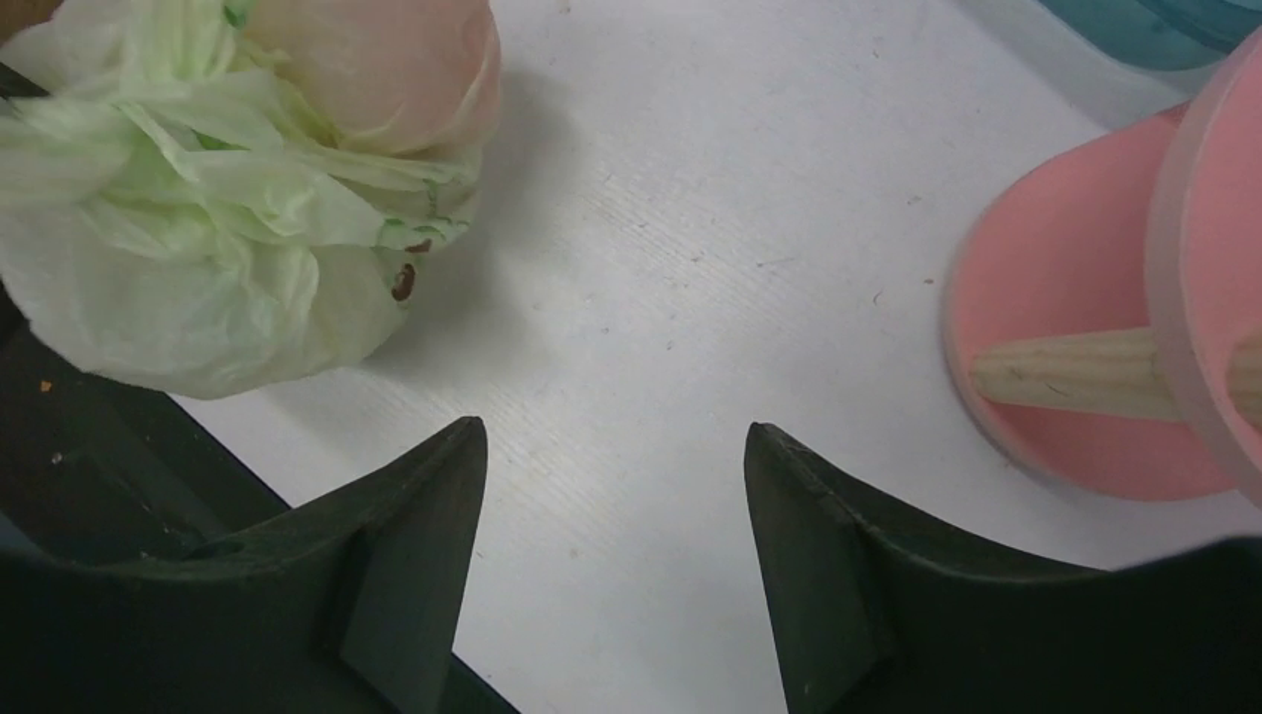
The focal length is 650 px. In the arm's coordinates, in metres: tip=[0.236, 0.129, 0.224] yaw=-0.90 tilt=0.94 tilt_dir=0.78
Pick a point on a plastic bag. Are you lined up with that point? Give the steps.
Plastic bag: at (216, 241)
Spot straight below the gripper: (676, 411)
Gap right in the image ≈ -0.158 m
Gap up in the image ≈ 0.066 m
Image right, in the arm's axes = (cos(yaw), sin(yaw)) = (cos(-0.90), sin(-0.90)) = (0.622, -0.783)
Image up, in the arm's axes = (-sin(yaw), cos(yaw)) = (0.783, 0.622)
Move = gap right × image right + gap up × image up = -0.158 × (0.622, -0.783) + 0.066 × (0.783, 0.622) = (-0.047, 0.165) m
Goal = tip + move = (0.236, 0.129) + (-0.047, 0.165) = (0.189, 0.294) m
Length of the move = √((-0.047)² + 0.165²) = 0.172 m
Lined up (within 0.02 m)? 0.172 ≥ 0.02, so no
